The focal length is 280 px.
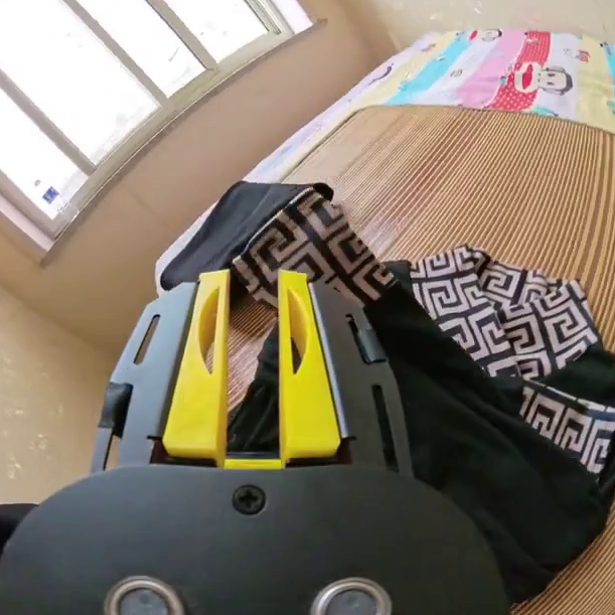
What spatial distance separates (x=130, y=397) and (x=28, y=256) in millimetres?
1344

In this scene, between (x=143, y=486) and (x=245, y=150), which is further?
(x=245, y=150)

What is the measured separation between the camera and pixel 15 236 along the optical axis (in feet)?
2.315

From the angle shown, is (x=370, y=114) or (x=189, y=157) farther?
(x=189, y=157)

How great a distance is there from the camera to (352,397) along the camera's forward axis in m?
0.075

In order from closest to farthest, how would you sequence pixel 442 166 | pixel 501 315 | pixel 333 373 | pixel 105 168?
pixel 333 373 < pixel 501 315 < pixel 442 166 < pixel 105 168

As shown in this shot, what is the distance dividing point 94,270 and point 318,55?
1.454 meters

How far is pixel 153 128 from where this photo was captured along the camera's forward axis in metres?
0.919

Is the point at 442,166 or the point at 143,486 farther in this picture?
the point at 442,166

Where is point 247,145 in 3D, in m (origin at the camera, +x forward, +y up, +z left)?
(1.084, 0.703, 0.241)

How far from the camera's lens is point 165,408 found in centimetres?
6.3

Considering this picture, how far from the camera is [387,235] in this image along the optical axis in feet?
1.428

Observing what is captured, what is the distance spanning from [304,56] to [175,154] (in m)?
0.763

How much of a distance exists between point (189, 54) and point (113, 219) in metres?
0.839

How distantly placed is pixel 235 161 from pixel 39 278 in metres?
1.029

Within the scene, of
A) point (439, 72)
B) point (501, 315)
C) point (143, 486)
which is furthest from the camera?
point (439, 72)

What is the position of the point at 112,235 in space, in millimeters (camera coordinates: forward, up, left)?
(979, 302, 820)

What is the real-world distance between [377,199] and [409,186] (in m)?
0.061

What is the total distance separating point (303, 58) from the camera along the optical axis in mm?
997

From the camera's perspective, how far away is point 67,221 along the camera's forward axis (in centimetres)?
88.1

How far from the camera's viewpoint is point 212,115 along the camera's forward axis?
0.959 meters

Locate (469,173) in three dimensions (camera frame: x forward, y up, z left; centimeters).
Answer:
(41.0, 21.3, -28.2)

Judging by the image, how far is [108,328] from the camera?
1.148 metres
